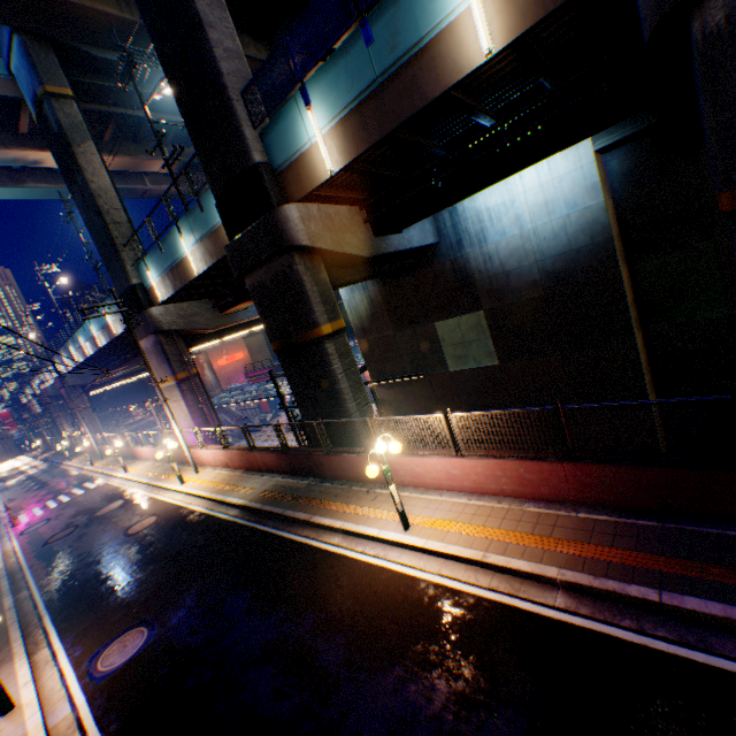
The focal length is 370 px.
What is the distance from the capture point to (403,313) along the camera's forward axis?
2217 cm

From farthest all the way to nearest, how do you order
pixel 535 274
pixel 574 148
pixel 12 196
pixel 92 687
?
pixel 12 196
pixel 535 274
pixel 574 148
pixel 92 687

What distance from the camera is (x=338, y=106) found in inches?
406

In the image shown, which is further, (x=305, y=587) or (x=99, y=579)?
(x=99, y=579)

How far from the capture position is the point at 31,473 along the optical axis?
43.2 meters

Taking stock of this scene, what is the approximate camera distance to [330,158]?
11109 millimetres

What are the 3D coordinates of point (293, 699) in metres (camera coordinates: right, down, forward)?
(-1.20, 5.38, 5.97)

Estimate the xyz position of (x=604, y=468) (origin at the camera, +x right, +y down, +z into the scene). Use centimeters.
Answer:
(453, 193, 705)

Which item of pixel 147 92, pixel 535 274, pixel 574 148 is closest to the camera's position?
pixel 574 148

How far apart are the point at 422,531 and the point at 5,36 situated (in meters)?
32.4

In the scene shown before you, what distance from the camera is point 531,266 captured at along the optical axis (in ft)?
55.5

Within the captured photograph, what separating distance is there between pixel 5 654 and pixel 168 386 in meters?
15.9

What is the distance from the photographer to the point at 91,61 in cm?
2164

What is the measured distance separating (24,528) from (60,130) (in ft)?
74.2

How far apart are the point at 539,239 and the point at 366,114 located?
33.0ft

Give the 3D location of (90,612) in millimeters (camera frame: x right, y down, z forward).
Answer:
(-7924, 6973, 10500)

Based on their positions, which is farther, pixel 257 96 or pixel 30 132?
pixel 30 132

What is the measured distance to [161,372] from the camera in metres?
23.4

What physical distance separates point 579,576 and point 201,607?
27.7 feet

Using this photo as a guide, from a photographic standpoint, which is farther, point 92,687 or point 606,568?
point 92,687

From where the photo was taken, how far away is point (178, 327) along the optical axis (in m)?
22.5

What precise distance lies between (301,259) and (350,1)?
6.74 m

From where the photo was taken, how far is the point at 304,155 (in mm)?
11680
